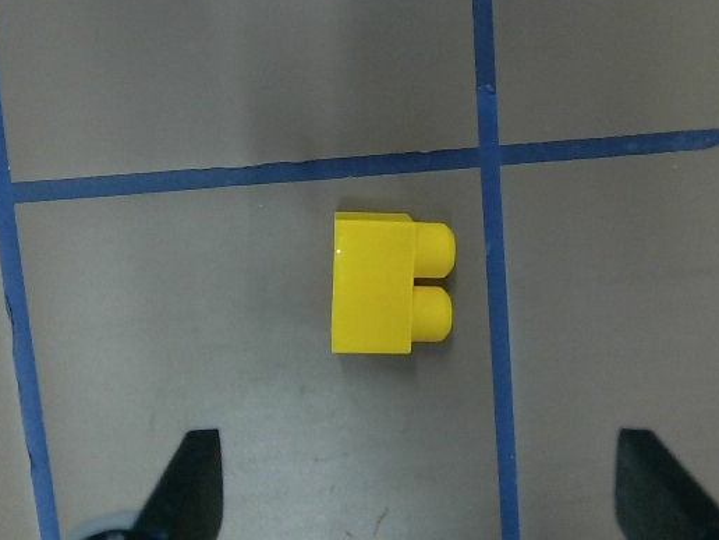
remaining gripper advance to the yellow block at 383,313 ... 14 centimetres
